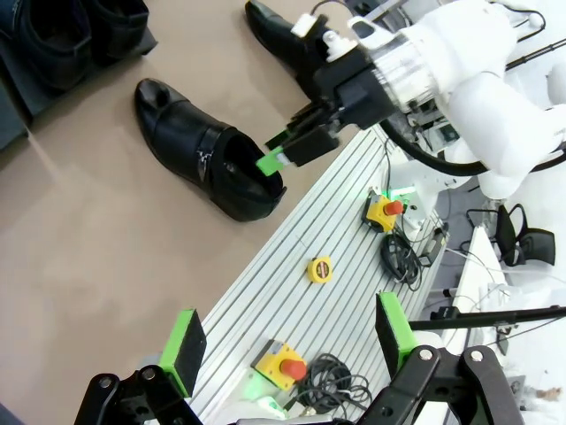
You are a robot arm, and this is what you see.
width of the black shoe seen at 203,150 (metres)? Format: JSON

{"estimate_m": 0.094}

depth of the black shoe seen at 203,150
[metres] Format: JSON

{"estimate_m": 0.404}

